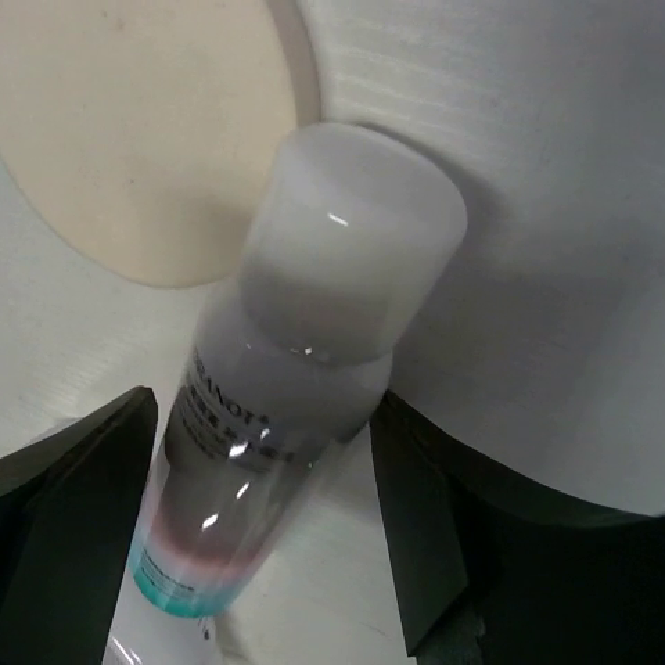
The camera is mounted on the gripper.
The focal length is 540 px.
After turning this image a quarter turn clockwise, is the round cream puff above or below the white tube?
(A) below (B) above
B
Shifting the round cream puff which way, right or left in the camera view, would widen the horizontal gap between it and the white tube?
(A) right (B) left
B
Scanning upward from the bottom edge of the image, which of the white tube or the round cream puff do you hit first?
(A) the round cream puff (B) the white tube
B
